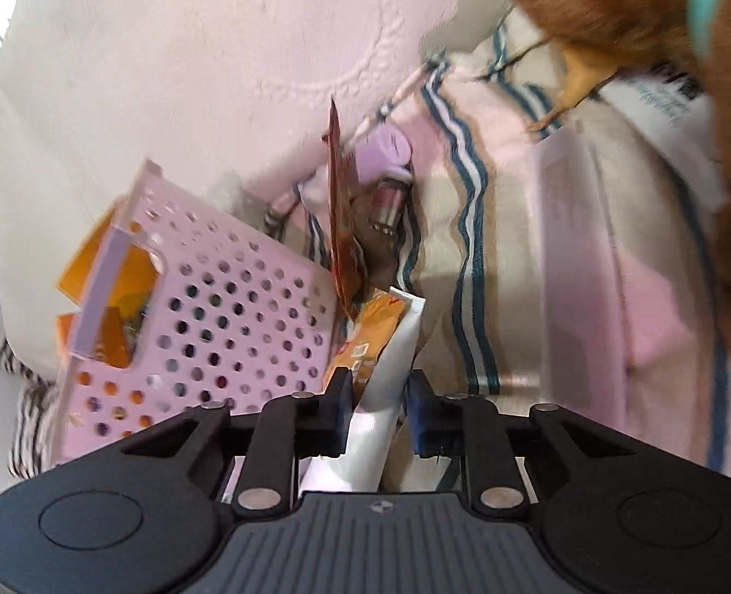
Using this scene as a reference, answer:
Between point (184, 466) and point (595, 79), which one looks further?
point (595, 79)

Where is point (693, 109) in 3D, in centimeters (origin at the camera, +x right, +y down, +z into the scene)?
(13.8, -7.8, 12.0)

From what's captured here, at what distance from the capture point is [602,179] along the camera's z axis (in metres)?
0.161

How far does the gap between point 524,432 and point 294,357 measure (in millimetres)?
202

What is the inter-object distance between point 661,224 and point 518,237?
75mm

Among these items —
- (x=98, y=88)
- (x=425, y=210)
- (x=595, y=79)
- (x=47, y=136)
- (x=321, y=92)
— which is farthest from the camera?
(x=47, y=136)

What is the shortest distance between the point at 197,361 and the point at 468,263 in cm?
16.1

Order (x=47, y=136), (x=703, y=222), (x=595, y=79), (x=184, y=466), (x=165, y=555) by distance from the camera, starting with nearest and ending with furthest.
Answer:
1. (x=165, y=555)
2. (x=184, y=466)
3. (x=703, y=222)
4. (x=595, y=79)
5. (x=47, y=136)

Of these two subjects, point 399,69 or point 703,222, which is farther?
point 399,69

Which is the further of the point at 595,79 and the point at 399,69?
the point at 399,69

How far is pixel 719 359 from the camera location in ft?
0.318

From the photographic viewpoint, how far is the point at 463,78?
0.254m

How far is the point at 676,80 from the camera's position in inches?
5.03

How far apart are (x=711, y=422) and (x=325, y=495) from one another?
118mm

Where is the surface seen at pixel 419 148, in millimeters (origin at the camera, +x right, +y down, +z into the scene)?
(39, -108, 286)

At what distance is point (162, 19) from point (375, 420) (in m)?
0.364

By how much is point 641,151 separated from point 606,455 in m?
0.145

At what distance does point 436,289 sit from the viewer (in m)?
0.229

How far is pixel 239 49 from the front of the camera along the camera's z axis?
282 millimetres

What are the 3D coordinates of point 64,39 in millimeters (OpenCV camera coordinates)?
(-337, -276, 296)

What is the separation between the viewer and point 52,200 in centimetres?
50.2

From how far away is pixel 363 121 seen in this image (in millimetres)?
323

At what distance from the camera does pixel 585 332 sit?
149mm
